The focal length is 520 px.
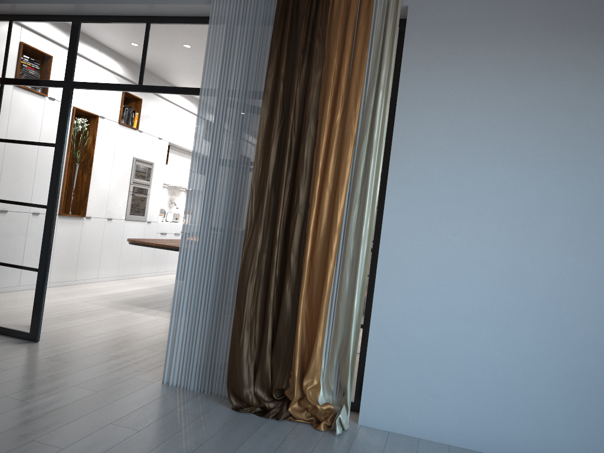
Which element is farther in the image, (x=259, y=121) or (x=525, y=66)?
(x=259, y=121)

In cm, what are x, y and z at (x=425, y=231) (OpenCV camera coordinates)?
(77, 12, 327)

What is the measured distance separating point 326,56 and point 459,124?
969 mm

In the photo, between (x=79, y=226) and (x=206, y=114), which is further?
(x=79, y=226)

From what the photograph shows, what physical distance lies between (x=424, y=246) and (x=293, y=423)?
1354 millimetres

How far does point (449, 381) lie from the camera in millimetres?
3181

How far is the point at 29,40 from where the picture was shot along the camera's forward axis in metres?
4.45

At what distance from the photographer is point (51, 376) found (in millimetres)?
3500

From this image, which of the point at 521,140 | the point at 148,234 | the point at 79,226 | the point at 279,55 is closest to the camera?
the point at 521,140

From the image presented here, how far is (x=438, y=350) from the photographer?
3208 millimetres

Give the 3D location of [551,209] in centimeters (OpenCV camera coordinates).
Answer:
(147, -2, 308)

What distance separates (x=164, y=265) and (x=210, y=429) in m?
6.91

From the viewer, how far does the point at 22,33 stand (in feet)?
14.7

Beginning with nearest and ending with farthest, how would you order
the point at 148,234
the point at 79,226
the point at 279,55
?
the point at 279,55 < the point at 79,226 < the point at 148,234

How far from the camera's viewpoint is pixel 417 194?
3298mm

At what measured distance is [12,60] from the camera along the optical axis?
177 inches

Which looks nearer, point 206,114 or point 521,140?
point 521,140

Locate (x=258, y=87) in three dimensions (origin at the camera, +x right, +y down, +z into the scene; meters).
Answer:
(-0.30, -0.86, 3.60)

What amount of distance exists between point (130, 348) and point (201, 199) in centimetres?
162

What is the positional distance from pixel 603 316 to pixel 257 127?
241 centimetres

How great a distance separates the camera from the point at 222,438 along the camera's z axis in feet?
9.35

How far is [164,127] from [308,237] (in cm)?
645

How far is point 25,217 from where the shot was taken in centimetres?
436
